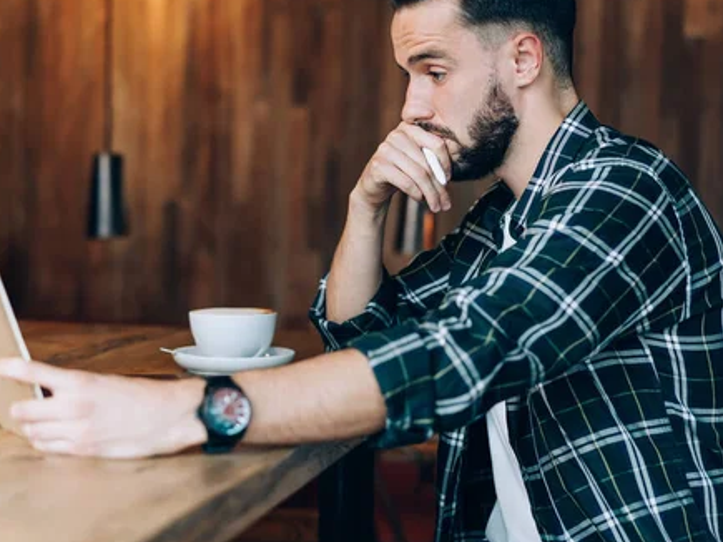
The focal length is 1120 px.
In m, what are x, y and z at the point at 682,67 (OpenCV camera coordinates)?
(1.22, -0.77, 4.29)

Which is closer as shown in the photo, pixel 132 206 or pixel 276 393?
pixel 276 393

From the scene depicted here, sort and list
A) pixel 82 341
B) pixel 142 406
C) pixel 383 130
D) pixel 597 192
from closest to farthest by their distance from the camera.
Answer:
pixel 142 406 → pixel 597 192 → pixel 82 341 → pixel 383 130

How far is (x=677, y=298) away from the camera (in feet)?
4.21

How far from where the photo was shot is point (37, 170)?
478 centimetres

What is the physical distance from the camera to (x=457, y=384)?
3.43 feet

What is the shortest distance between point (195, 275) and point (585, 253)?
145 inches

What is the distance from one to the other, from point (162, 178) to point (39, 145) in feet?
1.90

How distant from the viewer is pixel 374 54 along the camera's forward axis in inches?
177

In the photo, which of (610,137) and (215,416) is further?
(610,137)

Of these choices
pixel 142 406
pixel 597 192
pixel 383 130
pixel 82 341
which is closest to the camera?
pixel 142 406

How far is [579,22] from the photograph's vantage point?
172 inches

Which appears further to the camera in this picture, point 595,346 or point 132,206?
point 132,206

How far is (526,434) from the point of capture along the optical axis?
131cm

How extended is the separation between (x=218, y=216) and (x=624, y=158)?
348 cm

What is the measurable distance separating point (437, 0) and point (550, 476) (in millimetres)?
650

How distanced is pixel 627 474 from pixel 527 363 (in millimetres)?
248

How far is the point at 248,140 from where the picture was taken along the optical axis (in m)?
4.61

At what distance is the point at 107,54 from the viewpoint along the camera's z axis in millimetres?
4686

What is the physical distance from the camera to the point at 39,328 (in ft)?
6.67

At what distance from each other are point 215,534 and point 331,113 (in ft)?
12.2

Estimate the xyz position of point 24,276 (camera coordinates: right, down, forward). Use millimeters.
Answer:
(-1472, 25, 4840)

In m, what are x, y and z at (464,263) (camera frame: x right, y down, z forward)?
(0.15, -0.01, 1.64)
